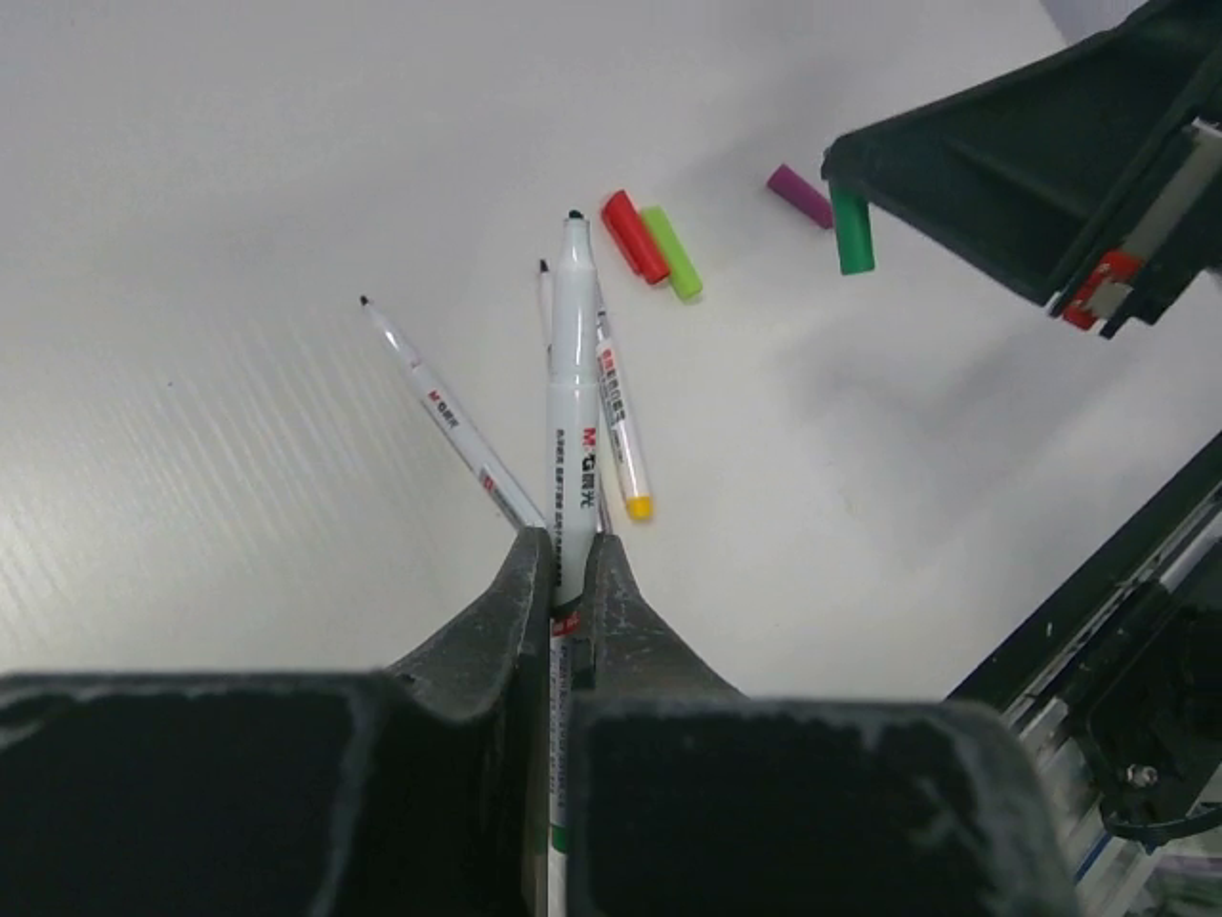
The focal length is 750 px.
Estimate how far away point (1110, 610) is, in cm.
38.8
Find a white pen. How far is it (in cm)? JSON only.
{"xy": [430, 390], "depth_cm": 26.5}
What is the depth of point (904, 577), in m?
0.336
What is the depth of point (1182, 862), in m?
0.351
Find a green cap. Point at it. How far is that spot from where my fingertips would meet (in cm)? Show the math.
Where the fingertips would meet: pixel (615, 558), depth ≈ 14.9 cm
Green cap: pixel (684, 281), depth ≈ 32.4 cm
Ahead = object depth - fingertip depth = 32.4 - 14.9 = 17.5 cm
Right of the fingertips ≈ 3.1 cm
Down from the fingertips ≈ -9.7 cm
Distance = √(ahead² + right² + down²) = √(17.5² + 3.1² + (-9.7)²) = 20.2 cm
